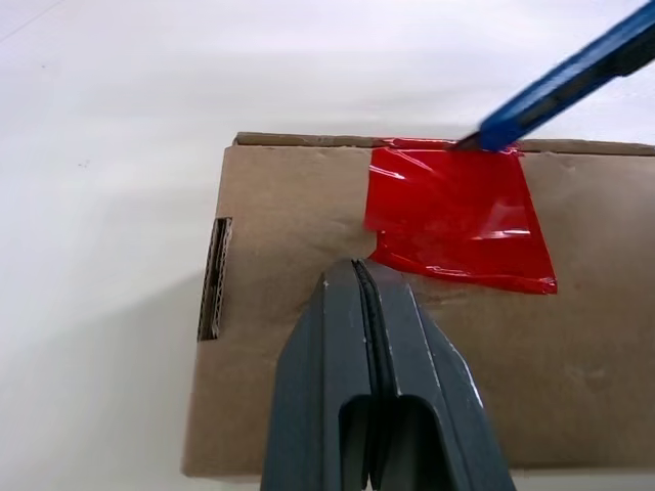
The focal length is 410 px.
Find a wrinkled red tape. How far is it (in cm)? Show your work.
Location: (451, 215)
Edge pixels: (366, 201), (538, 223)
Size in the image = sqrt((538 - 366)**2 + (223 - 201)**2) = 173 px
Real size ~ 5.1 cm
Depth = focal length * real size / size in the image = 410 * 5.1 / 173 = 12.1 cm
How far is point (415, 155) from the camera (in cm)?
12.7
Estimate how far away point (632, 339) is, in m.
0.100
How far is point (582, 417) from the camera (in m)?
0.090
